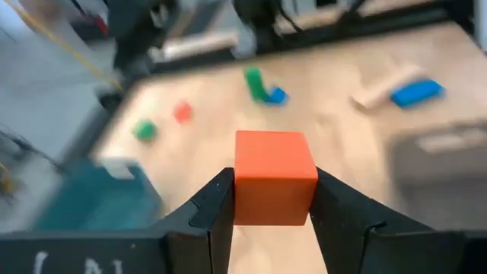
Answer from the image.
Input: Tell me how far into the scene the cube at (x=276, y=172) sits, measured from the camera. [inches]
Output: About 3.7 inches
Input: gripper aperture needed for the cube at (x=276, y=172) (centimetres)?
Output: About 3.0 centimetres
